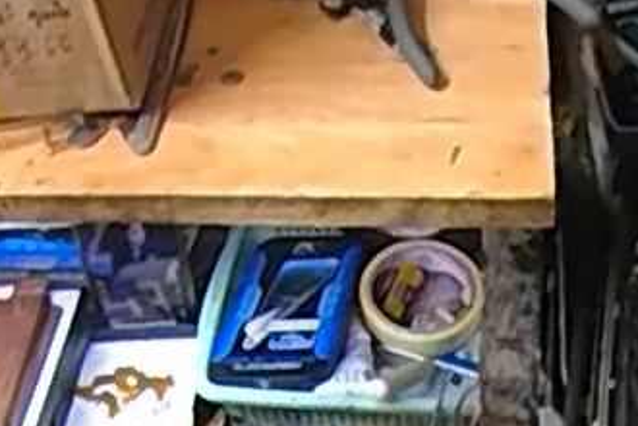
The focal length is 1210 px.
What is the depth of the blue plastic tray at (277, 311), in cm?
92.3
